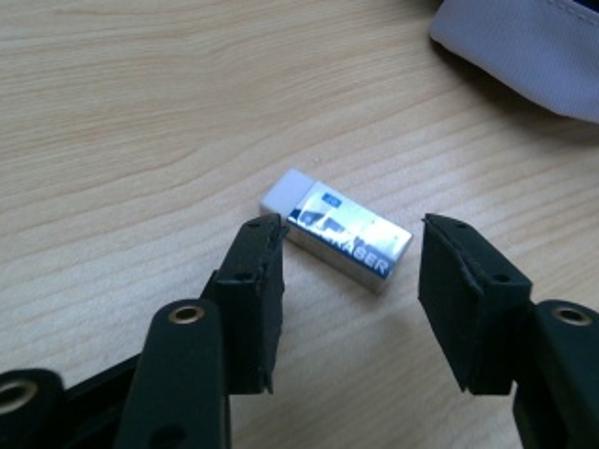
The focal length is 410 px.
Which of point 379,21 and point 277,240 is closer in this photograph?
point 277,240

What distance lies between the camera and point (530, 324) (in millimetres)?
67

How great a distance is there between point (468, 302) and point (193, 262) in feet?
0.255

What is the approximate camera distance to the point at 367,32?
0.183 m

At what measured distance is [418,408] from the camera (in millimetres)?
103

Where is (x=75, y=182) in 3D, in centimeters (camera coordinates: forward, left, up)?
(13.2, 7.2, 1.4)

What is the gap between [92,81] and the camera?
0.513 ft

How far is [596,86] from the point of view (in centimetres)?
12.5

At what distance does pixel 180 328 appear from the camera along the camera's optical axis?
0.214 feet

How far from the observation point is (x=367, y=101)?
16.0 centimetres

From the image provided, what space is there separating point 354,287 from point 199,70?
107 millimetres

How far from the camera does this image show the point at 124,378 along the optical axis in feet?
0.212

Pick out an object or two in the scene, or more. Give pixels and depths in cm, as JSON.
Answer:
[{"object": "small white eraser", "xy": [328, 225], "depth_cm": 11.6}]

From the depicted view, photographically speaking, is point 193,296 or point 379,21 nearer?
point 193,296

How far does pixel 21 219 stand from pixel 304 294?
0.088m

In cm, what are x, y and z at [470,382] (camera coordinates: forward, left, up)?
(7.4, -3.2, -2.9)

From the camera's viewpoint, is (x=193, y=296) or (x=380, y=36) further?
(x=380, y=36)

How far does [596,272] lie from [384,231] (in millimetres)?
73
